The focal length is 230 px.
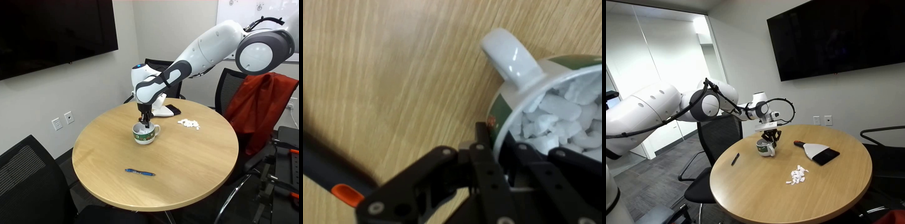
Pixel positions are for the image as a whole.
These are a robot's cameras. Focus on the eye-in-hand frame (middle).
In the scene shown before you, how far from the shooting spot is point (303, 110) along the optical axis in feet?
0.74

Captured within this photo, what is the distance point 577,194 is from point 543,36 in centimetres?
14.8

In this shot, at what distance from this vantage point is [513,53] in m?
0.13

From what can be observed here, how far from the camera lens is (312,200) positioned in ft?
0.88

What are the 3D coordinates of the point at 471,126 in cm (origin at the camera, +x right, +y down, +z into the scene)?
(1.9, 1.4, 22.5)

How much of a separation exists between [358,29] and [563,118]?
0.18 m

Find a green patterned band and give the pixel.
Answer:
[501,113]

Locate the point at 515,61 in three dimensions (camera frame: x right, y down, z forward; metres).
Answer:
(0.036, -0.029, 0.131)

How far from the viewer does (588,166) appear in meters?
0.11

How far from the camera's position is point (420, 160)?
0.11 metres

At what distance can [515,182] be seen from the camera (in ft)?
0.41

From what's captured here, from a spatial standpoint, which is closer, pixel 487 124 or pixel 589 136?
pixel 487 124

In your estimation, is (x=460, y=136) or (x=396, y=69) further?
(x=460, y=136)

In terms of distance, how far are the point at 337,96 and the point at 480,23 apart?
151 mm

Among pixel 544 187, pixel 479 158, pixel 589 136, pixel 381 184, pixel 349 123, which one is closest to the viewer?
pixel 544 187

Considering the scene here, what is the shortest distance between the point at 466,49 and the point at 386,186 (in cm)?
14.2

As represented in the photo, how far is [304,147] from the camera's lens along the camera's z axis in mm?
208

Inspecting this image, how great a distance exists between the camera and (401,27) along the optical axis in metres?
0.20
